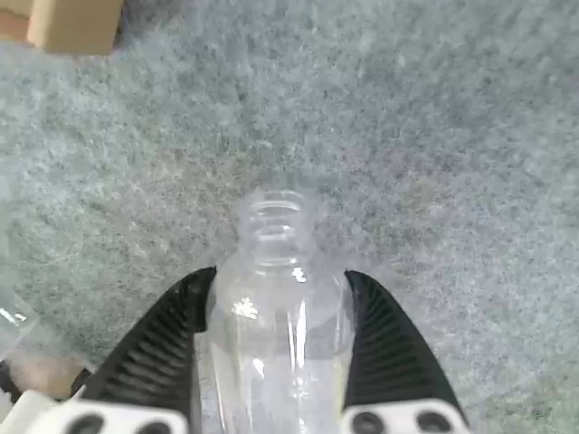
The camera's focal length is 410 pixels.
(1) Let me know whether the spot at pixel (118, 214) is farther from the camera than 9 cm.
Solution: yes
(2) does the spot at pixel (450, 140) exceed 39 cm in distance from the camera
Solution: no
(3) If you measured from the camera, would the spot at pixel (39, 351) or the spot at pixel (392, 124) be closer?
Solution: Going with the spot at pixel (392, 124).
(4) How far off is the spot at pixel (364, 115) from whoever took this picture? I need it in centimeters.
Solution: Its depth is about 17.3 cm.
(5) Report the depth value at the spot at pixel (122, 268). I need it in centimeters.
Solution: It's roughly 19.3 cm from the lens.
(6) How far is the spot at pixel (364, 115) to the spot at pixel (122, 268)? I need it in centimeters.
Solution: I get 13.1 cm.
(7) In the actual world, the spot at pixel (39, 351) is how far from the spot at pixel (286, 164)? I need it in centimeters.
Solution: ~15.7 cm
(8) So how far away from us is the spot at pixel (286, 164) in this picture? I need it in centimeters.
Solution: Roughly 17.9 cm.
